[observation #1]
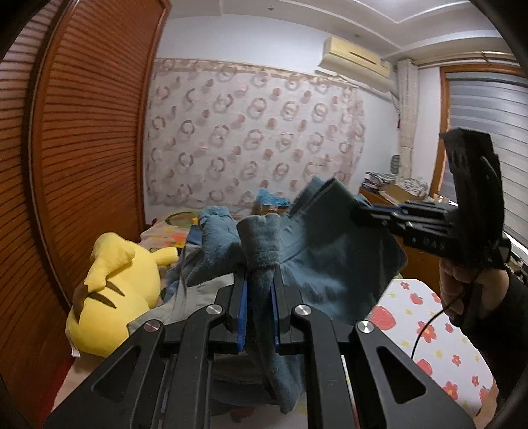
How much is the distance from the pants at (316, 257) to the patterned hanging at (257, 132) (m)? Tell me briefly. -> Roughly 1.80 meters in a straight line.
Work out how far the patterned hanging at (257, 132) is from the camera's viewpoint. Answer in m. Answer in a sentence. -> I'd estimate 1.74 meters.
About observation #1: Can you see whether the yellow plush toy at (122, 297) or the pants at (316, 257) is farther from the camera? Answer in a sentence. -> That would be the yellow plush toy.
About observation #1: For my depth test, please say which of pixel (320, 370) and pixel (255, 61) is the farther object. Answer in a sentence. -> It would be pixel (255, 61).
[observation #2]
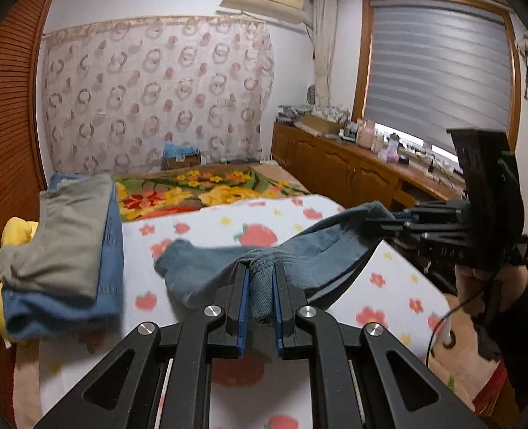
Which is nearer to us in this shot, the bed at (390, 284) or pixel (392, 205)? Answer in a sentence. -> That's the bed at (390, 284).
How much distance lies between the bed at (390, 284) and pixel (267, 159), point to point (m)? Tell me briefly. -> 2.08 meters or so.
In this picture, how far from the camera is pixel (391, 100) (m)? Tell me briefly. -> Approximately 1.42 meters.
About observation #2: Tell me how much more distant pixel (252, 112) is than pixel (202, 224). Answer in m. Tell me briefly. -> by 1.53 meters
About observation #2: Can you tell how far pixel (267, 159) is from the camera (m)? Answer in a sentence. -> It's about 2.28 meters away.
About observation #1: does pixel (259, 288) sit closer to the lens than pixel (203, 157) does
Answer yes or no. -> Yes.
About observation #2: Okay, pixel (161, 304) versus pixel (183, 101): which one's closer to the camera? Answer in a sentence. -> I'd say pixel (161, 304).
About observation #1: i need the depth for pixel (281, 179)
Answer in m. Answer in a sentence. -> It's roughly 1.93 meters from the lens.
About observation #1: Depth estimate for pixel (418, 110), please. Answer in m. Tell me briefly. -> Estimated at 1.40 meters.
